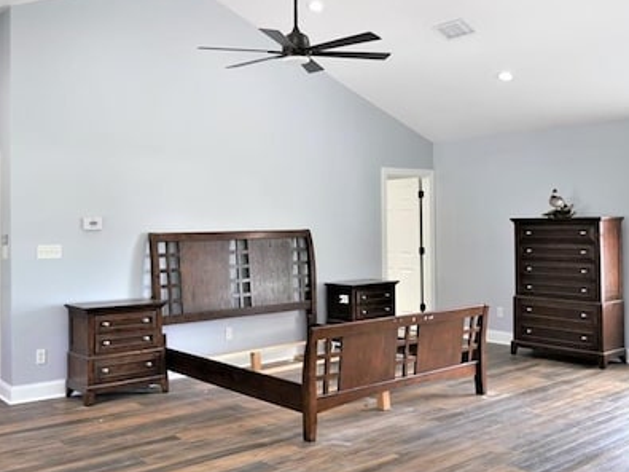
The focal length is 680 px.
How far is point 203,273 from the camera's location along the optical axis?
6.47 metres

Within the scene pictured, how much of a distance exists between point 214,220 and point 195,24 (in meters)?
1.92

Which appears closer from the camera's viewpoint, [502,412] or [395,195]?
[502,412]

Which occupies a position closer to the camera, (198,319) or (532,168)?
(198,319)

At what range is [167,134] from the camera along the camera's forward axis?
6.31m

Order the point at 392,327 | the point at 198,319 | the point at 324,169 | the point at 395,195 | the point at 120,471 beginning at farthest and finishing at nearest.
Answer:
the point at 395,195 → the point at 324,169 → the point at 198,319 → the point at 392,327 → the point at 120,471

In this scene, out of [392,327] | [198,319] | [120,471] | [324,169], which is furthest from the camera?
[324,169]

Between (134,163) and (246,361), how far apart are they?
2.27 metres

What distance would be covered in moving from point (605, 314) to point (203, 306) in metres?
3.99

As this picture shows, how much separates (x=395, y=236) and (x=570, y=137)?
8.37ft

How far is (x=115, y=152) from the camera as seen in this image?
596cm

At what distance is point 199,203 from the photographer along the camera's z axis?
21.5ft

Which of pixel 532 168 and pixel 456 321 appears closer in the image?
pixel 456 321

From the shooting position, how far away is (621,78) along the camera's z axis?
257 inches

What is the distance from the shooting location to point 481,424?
5.06 metres

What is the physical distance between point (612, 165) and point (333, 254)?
3045 mm

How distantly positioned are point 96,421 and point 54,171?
211 cm

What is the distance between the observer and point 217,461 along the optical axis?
13.7 feet

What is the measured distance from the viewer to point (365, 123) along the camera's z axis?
811 centimetres

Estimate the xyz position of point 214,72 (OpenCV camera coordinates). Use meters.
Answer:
(-0.99, -1.61, 6.65)

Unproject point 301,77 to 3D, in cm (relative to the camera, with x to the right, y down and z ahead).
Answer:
(-14, -173, 745)

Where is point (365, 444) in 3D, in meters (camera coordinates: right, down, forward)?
(0.32, 1.35, 4.56)

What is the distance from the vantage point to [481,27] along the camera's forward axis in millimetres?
6089
